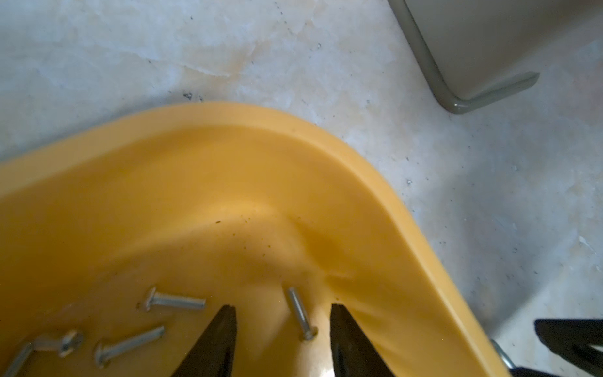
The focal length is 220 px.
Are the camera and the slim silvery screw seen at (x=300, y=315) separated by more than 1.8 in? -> yes
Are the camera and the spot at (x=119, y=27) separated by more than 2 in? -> yes
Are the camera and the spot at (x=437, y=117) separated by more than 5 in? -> yes
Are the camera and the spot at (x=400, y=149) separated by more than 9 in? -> no
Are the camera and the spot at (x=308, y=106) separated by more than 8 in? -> no
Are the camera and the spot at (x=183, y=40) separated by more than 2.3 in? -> yes
